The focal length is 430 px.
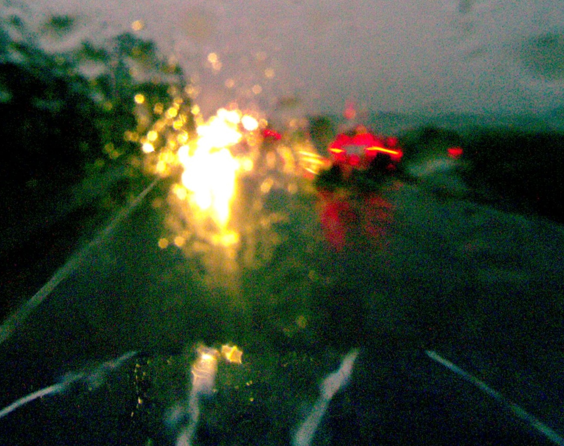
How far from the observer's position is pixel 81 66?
33070 mm

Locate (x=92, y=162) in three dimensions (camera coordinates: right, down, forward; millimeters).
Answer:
(-11381, -3370, 24437)

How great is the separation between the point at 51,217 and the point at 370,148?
7210 mm

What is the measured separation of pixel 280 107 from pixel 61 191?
13032 millimetres

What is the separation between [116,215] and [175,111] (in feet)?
169

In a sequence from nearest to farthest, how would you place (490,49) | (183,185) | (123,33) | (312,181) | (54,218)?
1. (490,49)
2. (54,218)
3. (183,185)
4. (312,181)
5. (123,33)

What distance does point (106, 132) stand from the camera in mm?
32957

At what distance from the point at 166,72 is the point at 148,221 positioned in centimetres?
4885

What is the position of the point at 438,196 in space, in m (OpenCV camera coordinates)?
(3.89, -0.73, 12.04)

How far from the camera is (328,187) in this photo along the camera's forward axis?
40.0 ft

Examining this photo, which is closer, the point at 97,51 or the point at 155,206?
the point at 155,206

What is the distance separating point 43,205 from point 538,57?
11088 mm

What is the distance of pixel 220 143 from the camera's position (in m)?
30.0

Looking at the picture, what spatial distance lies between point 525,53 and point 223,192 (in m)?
9.38

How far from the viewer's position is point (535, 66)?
7.36 ft

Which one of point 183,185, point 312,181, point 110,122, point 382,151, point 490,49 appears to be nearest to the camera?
point 490,49

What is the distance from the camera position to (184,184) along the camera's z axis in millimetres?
12782

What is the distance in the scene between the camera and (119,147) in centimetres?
3390

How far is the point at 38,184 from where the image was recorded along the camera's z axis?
1482 centimetres

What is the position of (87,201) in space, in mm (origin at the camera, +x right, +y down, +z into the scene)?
(-5179, -478, 10962)

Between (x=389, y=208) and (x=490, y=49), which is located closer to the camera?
(x=490, y=49)

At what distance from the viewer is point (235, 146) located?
1385 inches

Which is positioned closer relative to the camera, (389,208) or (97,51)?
(389,208)
